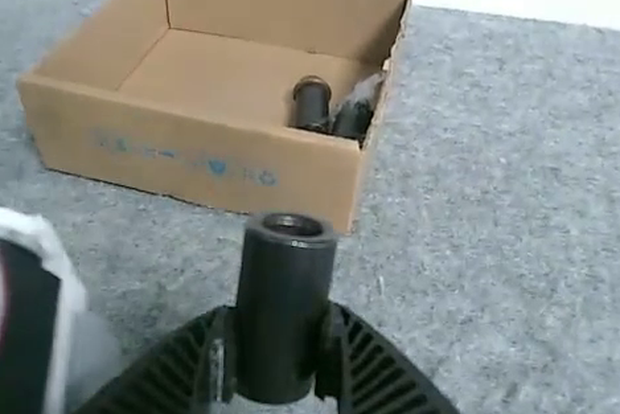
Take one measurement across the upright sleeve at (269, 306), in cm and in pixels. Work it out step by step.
Real size ~ 1.9 cm
Edge pixels: (235, 302), (325, 314)
Size in the image = sqrt((325 - 235)**2 + (314 - 302)**2) = 91 px
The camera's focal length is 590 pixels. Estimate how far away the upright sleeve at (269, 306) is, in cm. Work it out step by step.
Depth = focal length * real size / size in the image = 590 * 1.9 / 91 = 12.3 cm
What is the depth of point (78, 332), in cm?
11.6
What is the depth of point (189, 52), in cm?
36.8
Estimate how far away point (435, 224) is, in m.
0.27
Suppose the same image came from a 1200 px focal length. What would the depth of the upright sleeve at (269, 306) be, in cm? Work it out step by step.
Depth = focal length * real size / size in the image = 1200 * 1.9 / 91 = 25.1 cm
